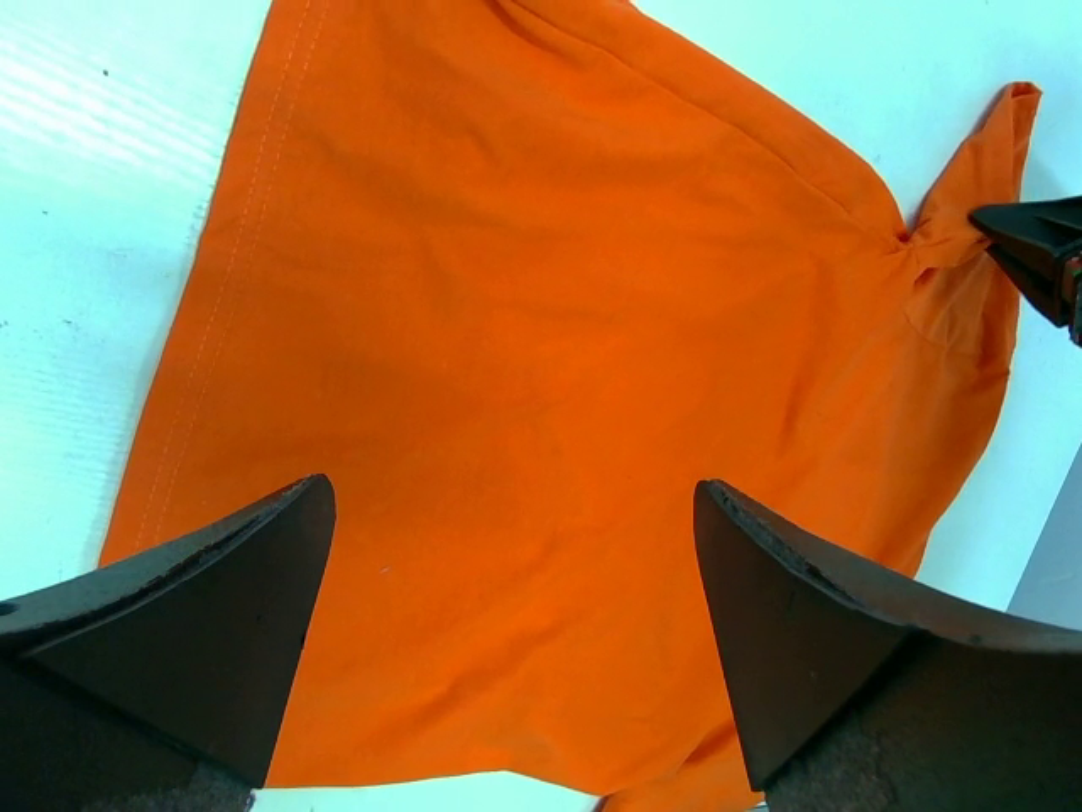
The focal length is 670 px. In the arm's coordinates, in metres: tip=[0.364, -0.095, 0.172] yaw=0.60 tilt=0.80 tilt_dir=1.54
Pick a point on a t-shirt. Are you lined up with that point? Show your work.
T-shirt: at (524, 389)
Where the gripper would land if it went straight down: (339, 370)
Error right in the picture ≈ 0.087 m
Error up in the picture ≈ -0.017 m
Picture right, in the arm's axes = (cos(yaw), sin(yaw)) = (cos(0.60), sin(0.60)) = (0.825, 0.565)
Picture up, in the arm's axes = (-sin(yaw), cos(yaw)) = (-0.565, 0.825)
Move = error right × picture right + error up × picture up = 0.087 × (0.825, 0.565) + (-0.017) × (-0.565, 0.825) = (0.081, 0.035) m
New position = tip + move = (0.364, -0.095) + (0.081, 0.035) = (0.445, -0.060) m
Length of the move = √(0.081² + 0.035²) = 0.088 m
Lined up (within 0.02 m)? 0.088 ≥ 0.02, so no
